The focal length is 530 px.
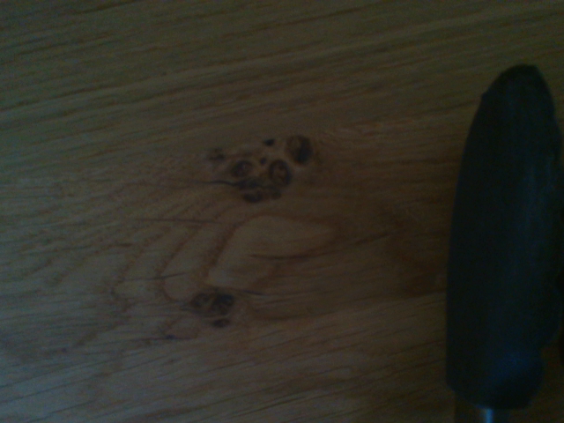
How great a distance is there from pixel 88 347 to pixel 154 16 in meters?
0.091

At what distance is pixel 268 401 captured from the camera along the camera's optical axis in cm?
14.5

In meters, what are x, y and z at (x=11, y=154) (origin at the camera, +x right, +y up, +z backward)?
(-0.072, 0.016, -0.144)

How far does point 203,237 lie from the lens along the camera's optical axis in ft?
0.478

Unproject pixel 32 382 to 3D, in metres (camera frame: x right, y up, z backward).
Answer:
(-0.065, -0.044, -0.141)

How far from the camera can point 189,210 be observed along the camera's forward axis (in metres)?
0.146

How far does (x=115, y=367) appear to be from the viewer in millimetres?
143

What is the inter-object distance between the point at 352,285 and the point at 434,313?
0.95 inches

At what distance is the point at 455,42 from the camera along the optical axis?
0.497ft

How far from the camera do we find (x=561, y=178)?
116 millimetres

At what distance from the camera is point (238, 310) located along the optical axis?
145 millimetres

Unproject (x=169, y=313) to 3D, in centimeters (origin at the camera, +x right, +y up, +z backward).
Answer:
(-3.0, -2.7, -14.4)

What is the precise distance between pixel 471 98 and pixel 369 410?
0.091m

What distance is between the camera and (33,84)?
145mm

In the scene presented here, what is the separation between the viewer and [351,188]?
0.487ft

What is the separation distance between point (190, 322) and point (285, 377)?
3.0cm

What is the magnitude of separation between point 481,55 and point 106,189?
0.111 metres

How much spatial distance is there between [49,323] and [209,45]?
0.086m
